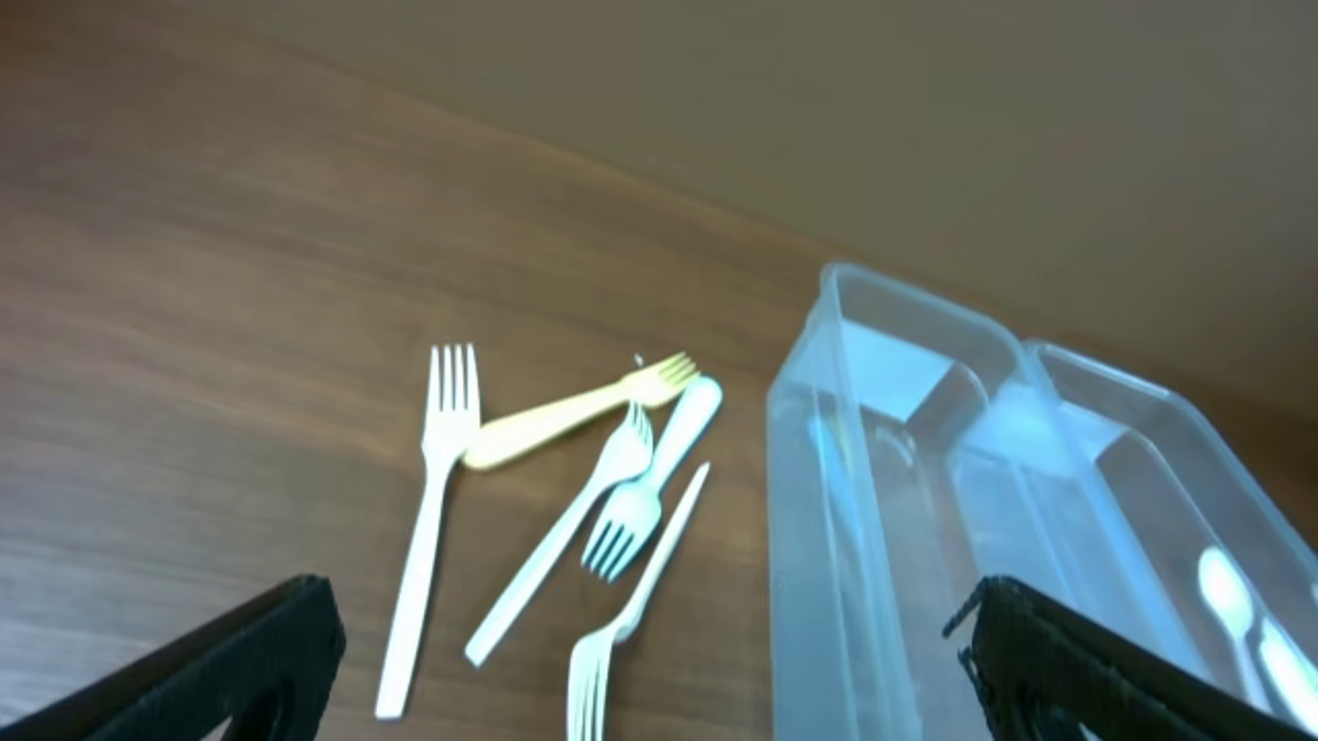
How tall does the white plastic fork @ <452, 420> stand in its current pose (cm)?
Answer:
Around 1.5 cm.
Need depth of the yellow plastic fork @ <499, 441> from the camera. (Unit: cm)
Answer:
Around 32.3 cm.
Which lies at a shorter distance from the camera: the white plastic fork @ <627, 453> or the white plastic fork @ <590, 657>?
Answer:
The white plastic fork @ <590, 657>.
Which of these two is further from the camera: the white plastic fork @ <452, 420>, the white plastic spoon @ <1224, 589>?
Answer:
The white plastic spoon.
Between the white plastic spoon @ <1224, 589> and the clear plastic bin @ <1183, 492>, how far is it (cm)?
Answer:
Around 6.1 cm.
